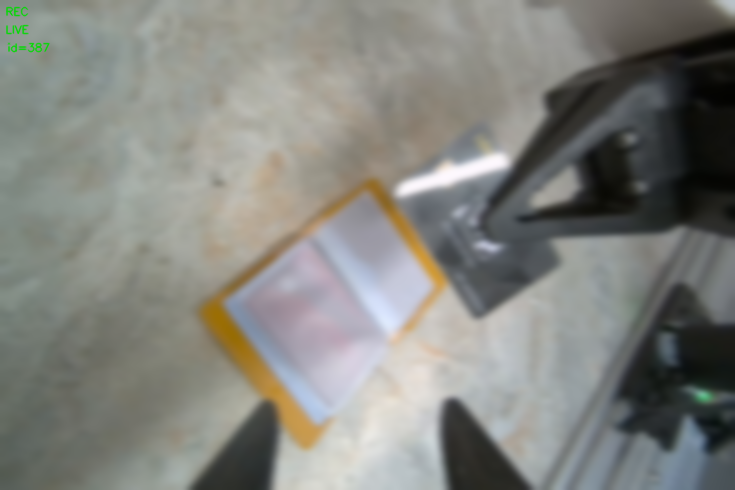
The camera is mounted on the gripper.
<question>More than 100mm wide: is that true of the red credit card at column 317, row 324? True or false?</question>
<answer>false</answer>
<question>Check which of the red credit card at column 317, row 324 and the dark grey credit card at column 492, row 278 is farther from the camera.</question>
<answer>the red credit card</answer>
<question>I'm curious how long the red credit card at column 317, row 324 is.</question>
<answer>approx. 91mm</answer>
